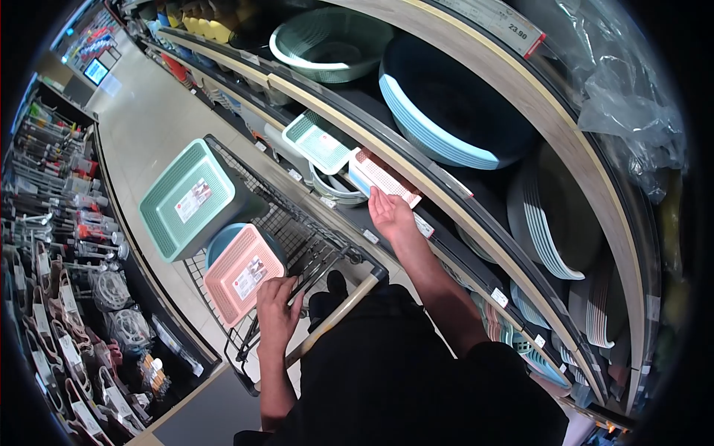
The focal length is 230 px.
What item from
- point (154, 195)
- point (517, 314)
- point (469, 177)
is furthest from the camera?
point (517, 314)

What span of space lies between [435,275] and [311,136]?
61.9 cm

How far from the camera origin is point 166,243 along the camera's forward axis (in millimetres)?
519

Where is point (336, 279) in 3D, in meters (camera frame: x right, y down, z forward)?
(-0.069, 0.338, 1.396)

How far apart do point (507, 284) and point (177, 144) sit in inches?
96.27

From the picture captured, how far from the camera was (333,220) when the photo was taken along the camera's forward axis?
140.3 cm

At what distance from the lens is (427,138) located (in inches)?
11.97

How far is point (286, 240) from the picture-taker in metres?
1.01

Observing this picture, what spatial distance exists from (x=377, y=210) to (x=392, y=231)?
0.08 metres

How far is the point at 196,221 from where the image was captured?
1.801 ft

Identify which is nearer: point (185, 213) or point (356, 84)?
point (356, 84)

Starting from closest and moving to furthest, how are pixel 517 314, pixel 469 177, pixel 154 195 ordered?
1. pixel 469 177
2. pixel 154 195
3. pixel 517 314

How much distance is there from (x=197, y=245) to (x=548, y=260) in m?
0.87

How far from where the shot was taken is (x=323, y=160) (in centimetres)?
76.0

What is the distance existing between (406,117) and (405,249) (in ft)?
0.76

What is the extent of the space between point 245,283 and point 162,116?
2278 mm

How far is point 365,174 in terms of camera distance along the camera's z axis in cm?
59.8

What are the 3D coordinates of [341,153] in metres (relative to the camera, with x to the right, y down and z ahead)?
(-0.020, -0.236, 0.731)

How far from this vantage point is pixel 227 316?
1.928ft

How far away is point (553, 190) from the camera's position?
1.055 feet

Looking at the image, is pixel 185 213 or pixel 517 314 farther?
pixel 517 314

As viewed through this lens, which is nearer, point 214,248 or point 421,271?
point 421,271

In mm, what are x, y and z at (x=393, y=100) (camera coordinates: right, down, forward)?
(69, -188, 303)
